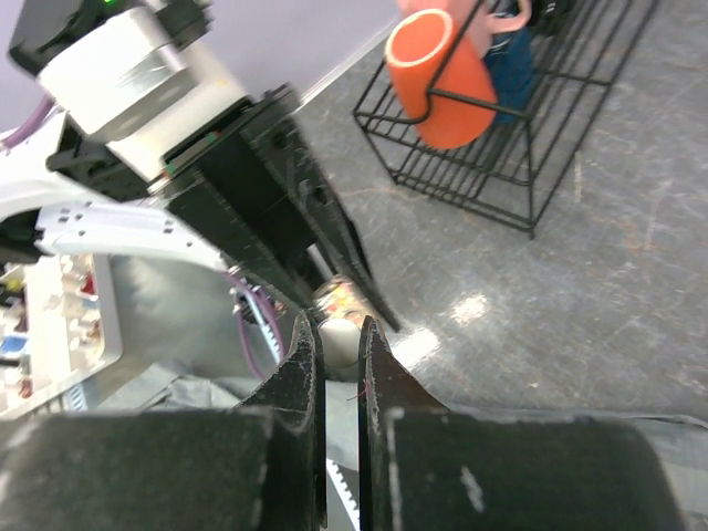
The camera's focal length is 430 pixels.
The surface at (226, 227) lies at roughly 196 millimetres from the camera.
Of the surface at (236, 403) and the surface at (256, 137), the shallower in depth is the surface at (256, 137).
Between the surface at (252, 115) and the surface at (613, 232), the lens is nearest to the surface at (252, 115).
